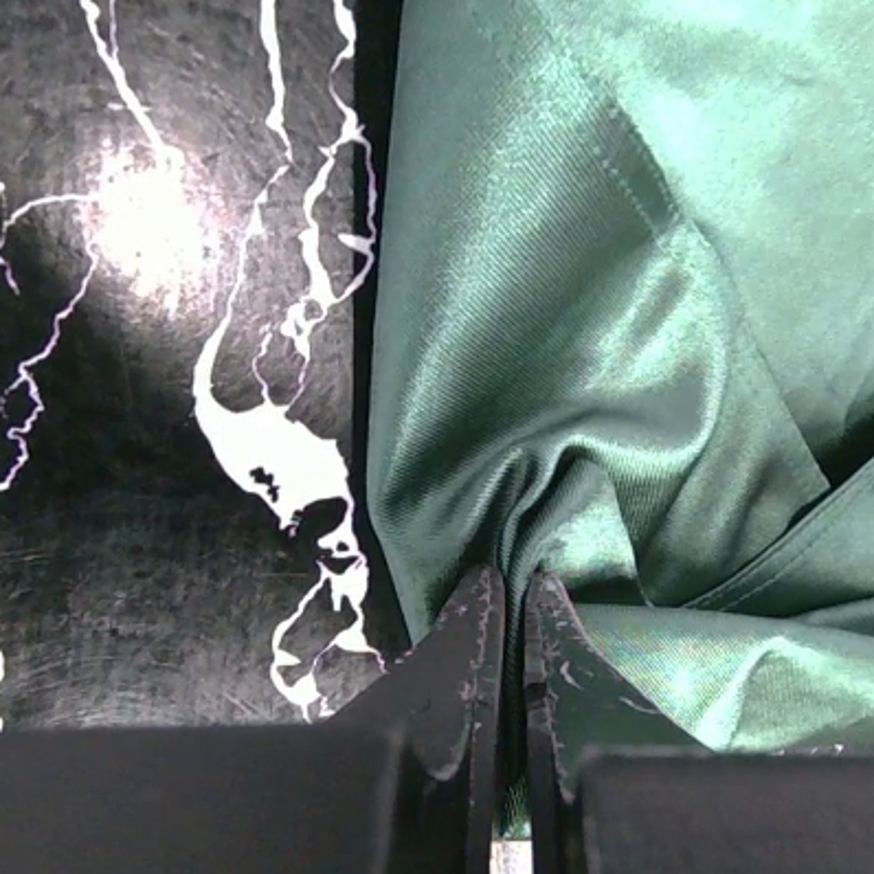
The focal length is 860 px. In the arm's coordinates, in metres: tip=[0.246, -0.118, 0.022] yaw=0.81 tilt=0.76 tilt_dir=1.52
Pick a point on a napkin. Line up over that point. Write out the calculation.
Napkin: pixel (749, 275)
Spot straight below the gripper: (521, 591)
Offset right in the image ≈ 0.067 m
Offset up in the image ≈ 0.047 m
Image right, in the arm's axes = (cos(yaw), sin(yaw)) = (cos(0.81), sin(0.81)) = (0.689, 0.724)
Image up, in the arm's axes = (-sin(yaw), cos(yaw)) = (-0.724, 0.689)
Move = offset right · image right + offset up · image up = 0.067 · (0.689, 0.724) + 0.047 · (-0.724, 0.689) = (0.012, 0.081) m
New position = tip + move = (0.246, -0.118) + (0.012, 0.081) = (0.258, -0.037) m
Length of the move = √(0.012² + 0.081²) = 0.082 m
Lined up before the move (within 0.02 m)? 0.082 ≥ 0.02, so no
